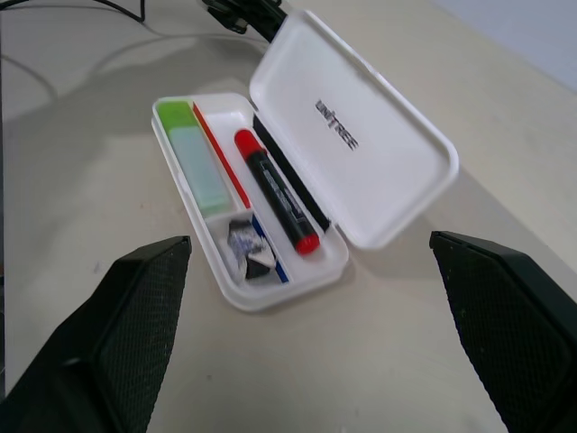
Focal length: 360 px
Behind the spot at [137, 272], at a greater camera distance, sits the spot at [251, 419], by 4 inches.
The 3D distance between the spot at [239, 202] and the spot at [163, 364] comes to 7 inches.
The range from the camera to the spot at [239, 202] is 10 inches.
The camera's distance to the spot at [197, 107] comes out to 12 inches.
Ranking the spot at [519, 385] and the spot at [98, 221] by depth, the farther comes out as the spot at [98, 221].
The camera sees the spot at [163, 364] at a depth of 3 inches.
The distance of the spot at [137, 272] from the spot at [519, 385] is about 3 inches.
